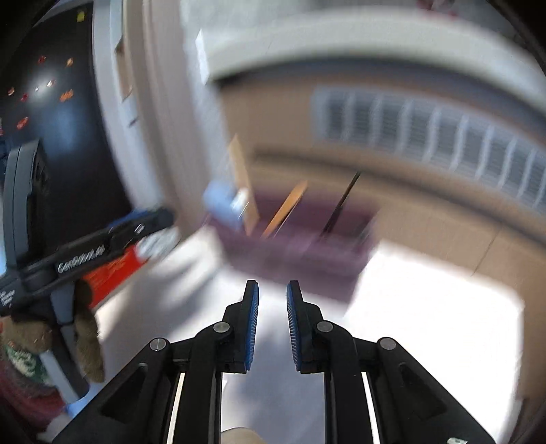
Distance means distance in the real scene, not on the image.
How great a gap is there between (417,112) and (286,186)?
0.789 ft

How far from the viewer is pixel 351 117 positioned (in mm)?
216

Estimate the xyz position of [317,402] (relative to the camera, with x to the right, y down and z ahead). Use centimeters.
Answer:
(4.2, 15.9, 14.4)

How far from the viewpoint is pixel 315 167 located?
29.6 centimetres

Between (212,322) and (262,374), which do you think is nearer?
(262,374)

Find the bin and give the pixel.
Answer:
[293, 239]

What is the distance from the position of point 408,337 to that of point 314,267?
14.5cm

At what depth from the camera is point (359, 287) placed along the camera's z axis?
0.802 feet

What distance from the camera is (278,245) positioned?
0.174 metres

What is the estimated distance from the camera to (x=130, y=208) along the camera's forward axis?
1476mm

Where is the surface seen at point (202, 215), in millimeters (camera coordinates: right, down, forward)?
(-144, -33, 416)

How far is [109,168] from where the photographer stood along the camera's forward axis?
47.69 inches

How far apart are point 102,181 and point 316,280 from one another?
1.755 m

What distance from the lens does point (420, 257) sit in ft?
0.806

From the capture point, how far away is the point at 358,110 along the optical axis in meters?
0.205

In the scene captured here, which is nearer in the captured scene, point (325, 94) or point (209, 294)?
point (325, 94)

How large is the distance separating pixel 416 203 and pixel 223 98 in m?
0.362

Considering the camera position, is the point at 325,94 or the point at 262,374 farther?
the point at 325,94
